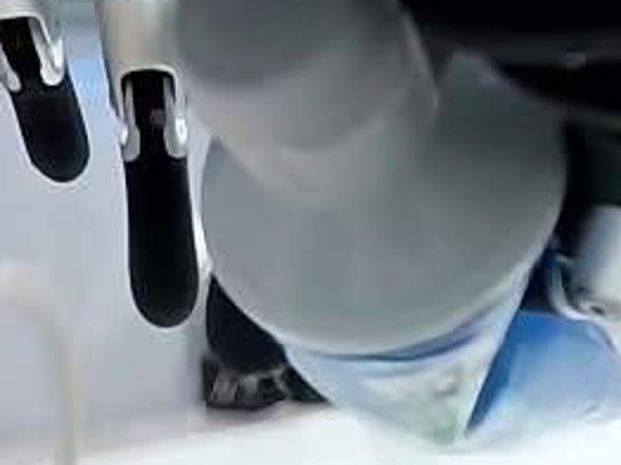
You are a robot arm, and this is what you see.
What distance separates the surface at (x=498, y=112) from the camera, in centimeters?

Close to 8.4 cm.

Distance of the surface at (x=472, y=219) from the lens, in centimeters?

8.5 cm, roughly.

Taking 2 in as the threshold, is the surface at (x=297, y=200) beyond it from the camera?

yep

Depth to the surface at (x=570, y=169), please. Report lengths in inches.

3.5 in.

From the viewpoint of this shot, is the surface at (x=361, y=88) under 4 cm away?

nope

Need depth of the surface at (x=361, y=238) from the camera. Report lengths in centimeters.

I'd estimate 8.8 cm.

